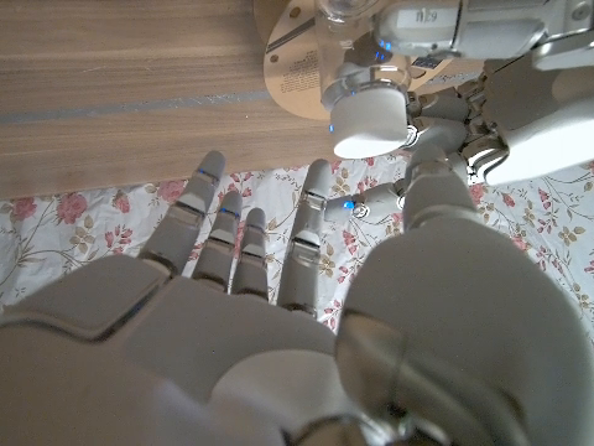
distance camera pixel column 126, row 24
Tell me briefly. From the viewpoint of this photo, pixel column 126, row 24 is 25.1 centimeters away.
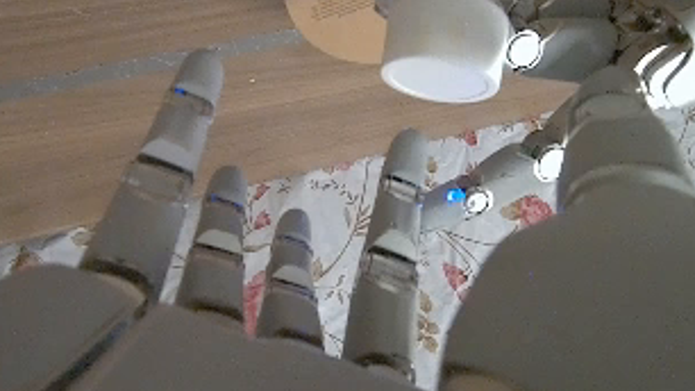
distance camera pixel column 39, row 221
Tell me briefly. From the viewpoint of this photo, pixel column 39, row 221 is 55.2 centimeters away.
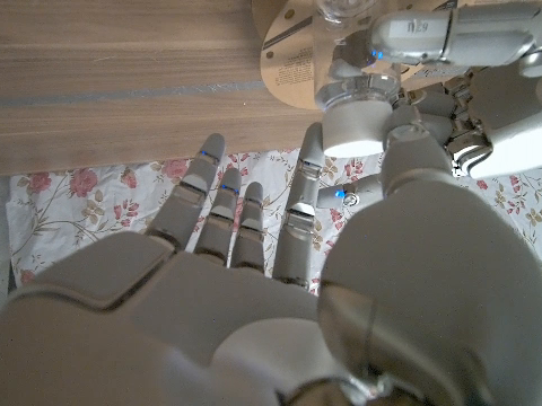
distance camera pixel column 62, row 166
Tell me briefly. From the viewpoint of this photo, pixel column 62, row 166 is 55.1 centimeters away.
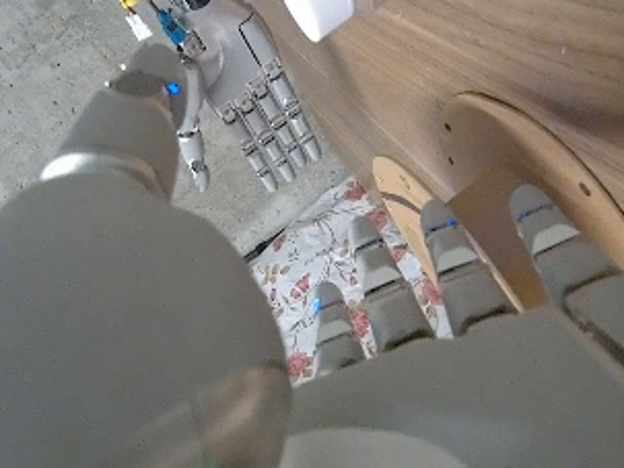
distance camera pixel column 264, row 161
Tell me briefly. From the viewpoint of this photo, pixel column 264, row 161 is 51.6 centimeters away.
